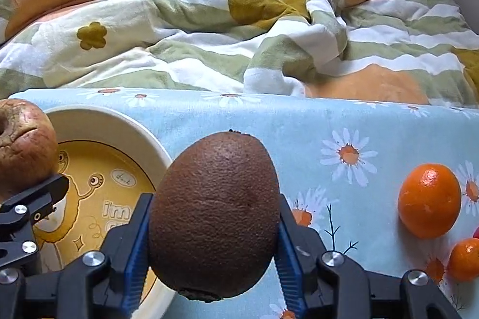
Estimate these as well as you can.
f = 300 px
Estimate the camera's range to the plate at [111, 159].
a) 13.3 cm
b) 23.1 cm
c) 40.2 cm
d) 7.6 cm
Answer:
b
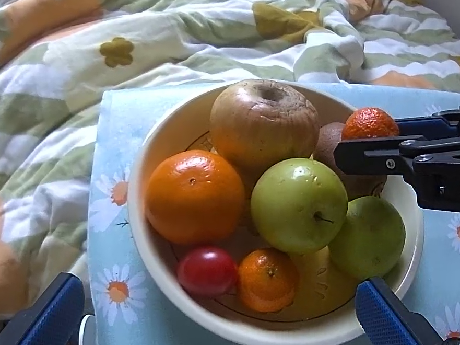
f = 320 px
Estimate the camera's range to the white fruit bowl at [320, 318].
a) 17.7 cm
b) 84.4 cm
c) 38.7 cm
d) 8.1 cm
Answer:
a
